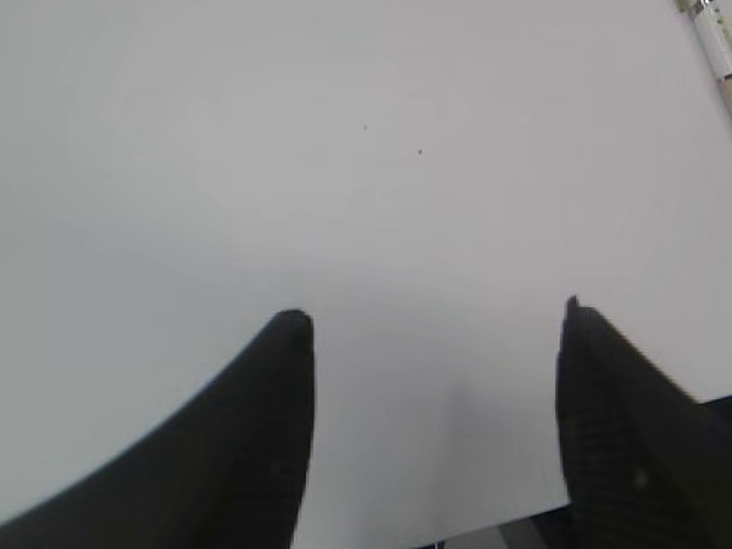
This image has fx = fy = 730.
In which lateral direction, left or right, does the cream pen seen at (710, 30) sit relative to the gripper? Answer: It's right for the cream pen seen at (710, 30).
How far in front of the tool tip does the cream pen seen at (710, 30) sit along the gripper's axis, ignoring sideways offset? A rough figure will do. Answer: Around 22 centimetres to go.
